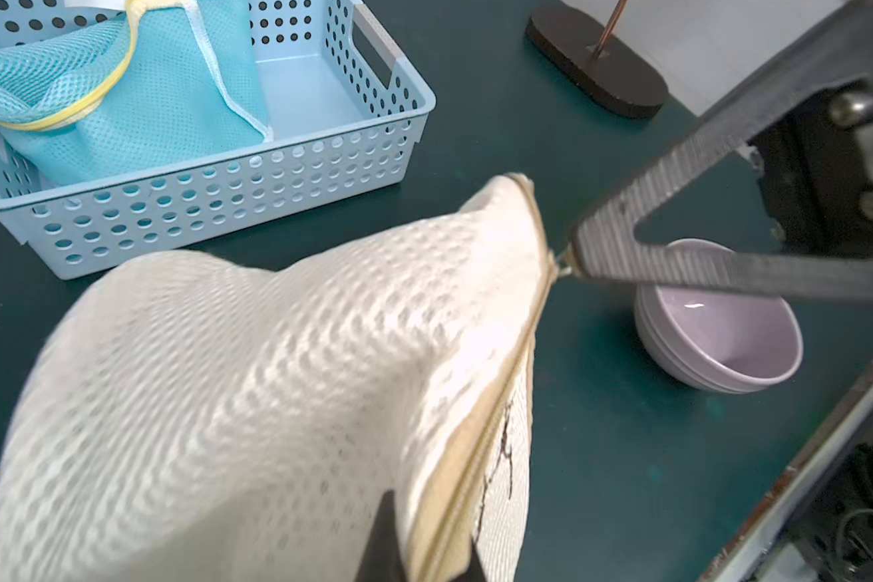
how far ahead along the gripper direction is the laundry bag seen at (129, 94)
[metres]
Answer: About 0.247 m
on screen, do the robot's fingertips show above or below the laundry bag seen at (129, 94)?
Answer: Below
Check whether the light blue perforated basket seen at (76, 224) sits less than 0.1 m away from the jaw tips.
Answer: Nope
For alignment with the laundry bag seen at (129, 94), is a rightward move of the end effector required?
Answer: Nope
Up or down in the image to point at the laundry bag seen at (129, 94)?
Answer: Up
